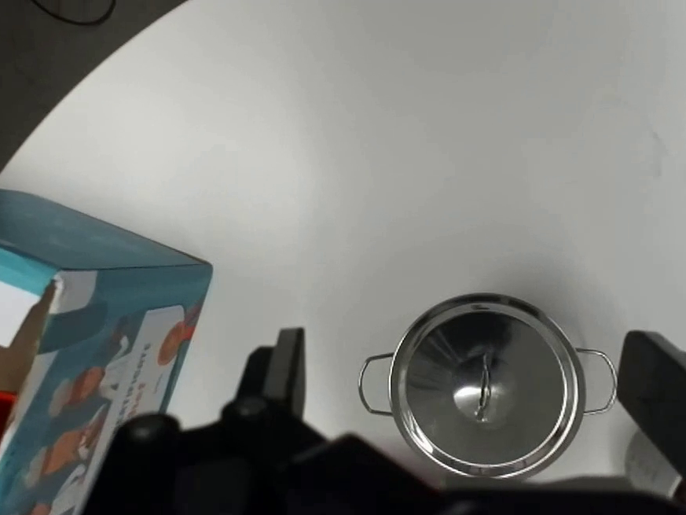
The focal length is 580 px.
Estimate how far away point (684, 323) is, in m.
0.350
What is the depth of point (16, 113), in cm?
123.1
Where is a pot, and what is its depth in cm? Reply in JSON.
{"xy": [489, 388], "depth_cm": 31.2}
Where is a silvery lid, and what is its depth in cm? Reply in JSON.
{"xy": [453, 424], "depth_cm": 31.7}
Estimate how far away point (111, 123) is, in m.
0.398
